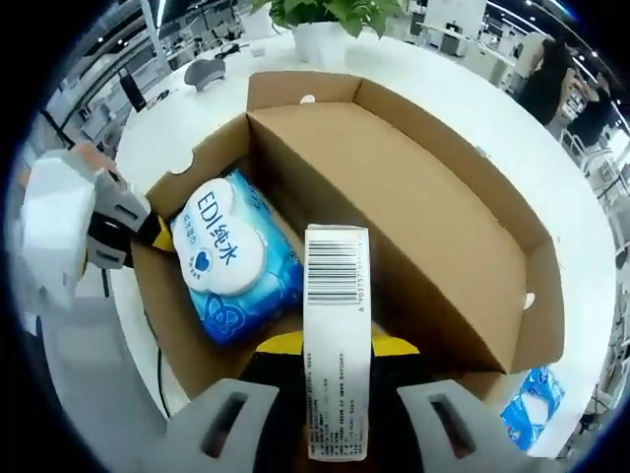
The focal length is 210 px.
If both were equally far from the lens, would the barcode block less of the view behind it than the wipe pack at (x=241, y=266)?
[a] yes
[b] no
[a]

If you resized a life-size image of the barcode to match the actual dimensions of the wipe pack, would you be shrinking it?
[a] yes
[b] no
[b]

